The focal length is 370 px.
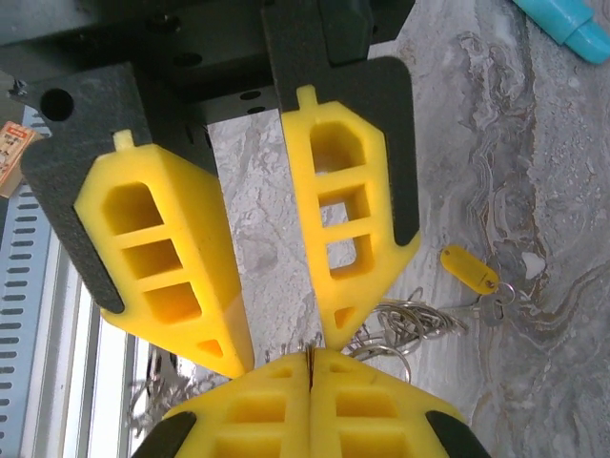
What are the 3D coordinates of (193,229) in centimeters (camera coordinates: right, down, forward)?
(-2.5, 0.0, 8.2)

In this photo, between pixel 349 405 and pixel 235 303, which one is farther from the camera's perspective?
pixel 235 303

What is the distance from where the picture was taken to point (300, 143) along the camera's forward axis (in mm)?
73

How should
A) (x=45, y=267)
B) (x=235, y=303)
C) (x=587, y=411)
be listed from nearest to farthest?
(x=235, y=303)
(x=587, y=411)
(x=45, y=267)

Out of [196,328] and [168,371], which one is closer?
[196,328]

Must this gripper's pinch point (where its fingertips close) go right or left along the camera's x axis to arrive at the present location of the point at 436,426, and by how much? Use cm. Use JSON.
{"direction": "right", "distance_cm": 2.0}

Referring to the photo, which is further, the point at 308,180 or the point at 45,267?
the point at 45,267

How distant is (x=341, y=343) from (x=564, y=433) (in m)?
0.272

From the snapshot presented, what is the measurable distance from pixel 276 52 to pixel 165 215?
38mm

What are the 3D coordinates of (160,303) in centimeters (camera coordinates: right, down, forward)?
(-3.4, 1.7, 8.6)

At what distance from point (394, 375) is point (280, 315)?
95 mm

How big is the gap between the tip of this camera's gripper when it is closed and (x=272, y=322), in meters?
0.198

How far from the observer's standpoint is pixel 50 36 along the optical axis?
0.211 ft

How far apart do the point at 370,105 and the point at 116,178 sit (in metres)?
0.051

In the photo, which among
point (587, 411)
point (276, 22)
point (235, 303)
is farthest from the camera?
point (587, 411)

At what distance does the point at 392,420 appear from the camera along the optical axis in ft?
0.202

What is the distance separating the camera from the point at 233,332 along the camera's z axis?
0.300 feet

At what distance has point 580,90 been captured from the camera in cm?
33.5

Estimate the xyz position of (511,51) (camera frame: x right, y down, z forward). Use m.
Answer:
(0.193, -0.168, 0.347)

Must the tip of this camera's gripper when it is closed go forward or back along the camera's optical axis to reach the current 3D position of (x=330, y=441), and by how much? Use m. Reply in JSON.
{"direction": "back", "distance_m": 0.038}

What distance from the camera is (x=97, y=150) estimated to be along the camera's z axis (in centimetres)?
7.0

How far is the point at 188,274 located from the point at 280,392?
1.24 inches

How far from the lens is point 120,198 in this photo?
77 mm

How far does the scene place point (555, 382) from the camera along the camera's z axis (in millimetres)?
272

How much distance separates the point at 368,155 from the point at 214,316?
4.9cm

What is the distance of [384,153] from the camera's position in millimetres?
75

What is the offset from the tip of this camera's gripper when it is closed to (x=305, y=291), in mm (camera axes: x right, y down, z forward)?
(-2, 13, 198)
